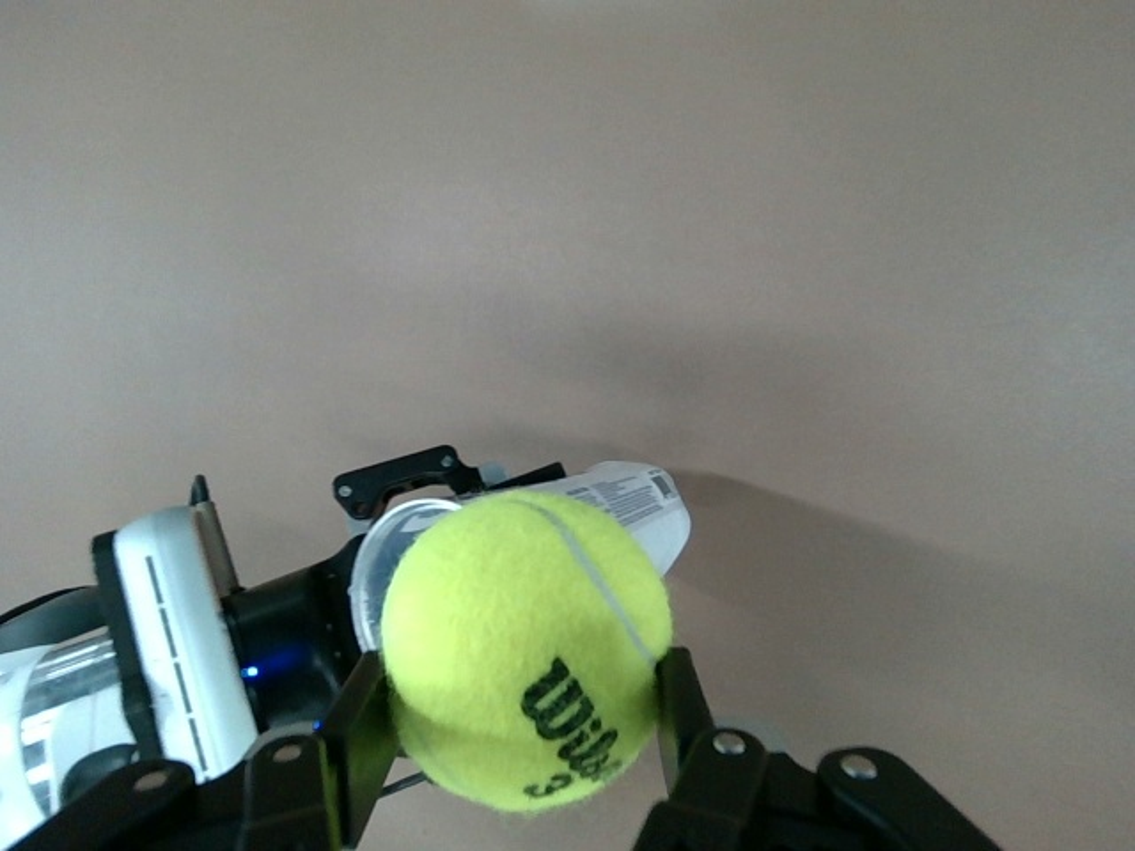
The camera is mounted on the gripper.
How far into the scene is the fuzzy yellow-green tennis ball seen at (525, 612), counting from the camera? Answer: 123 millimeters
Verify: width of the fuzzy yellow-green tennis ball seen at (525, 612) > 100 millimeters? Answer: no
